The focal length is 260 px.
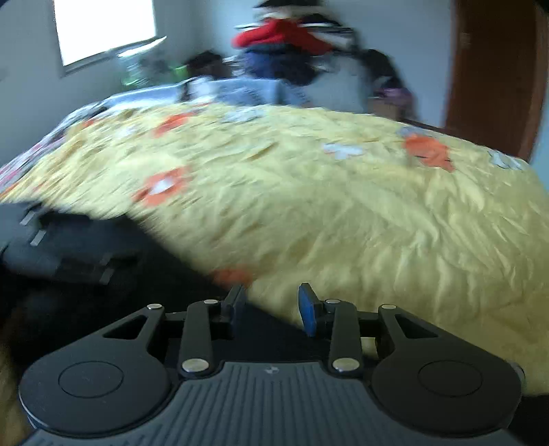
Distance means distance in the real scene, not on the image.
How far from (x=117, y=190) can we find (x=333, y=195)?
0.324 m

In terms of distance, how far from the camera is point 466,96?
140.9 cm

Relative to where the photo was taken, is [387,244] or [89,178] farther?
[89,178]

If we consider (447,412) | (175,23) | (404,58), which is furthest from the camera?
(175,23)

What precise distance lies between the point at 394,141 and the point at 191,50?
287.8 cm

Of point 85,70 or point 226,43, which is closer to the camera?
point 85,70

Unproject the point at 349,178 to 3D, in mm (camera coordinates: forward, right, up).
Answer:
(304, 96, 64)

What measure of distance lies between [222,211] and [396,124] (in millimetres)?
387

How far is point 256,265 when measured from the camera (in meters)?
0.222

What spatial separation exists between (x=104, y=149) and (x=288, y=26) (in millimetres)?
1508

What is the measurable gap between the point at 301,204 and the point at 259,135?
0.732ft

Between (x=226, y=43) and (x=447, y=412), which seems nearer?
(x=447, y=412)

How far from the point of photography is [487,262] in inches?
7.26

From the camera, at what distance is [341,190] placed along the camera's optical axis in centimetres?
28.7

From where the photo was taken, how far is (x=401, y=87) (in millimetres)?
1579

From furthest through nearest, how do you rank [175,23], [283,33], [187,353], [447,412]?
[175,23] → [283,33] → [187,353] → [447,412]

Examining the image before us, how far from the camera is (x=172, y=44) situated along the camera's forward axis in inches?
80.81

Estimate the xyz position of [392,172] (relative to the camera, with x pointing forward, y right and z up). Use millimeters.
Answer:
(305, 158, 76)

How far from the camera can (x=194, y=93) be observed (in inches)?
33.12

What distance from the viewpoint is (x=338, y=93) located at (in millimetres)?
1525

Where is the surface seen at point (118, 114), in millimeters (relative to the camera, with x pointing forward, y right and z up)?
(709, -530, 400)

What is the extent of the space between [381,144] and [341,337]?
37.7 centimetres

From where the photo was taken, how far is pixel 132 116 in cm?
70.6
